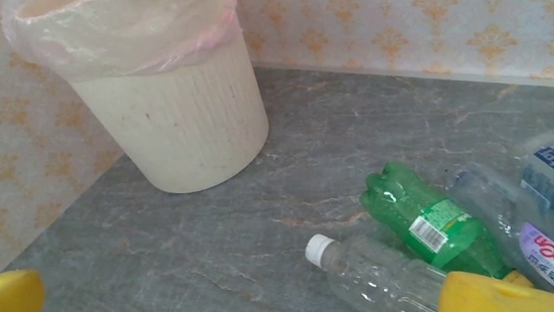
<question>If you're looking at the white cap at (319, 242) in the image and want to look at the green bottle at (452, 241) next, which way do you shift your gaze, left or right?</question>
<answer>right</answer>
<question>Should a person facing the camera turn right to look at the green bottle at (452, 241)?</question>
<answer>no</answer>
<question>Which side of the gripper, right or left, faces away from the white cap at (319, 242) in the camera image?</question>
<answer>left</answer>
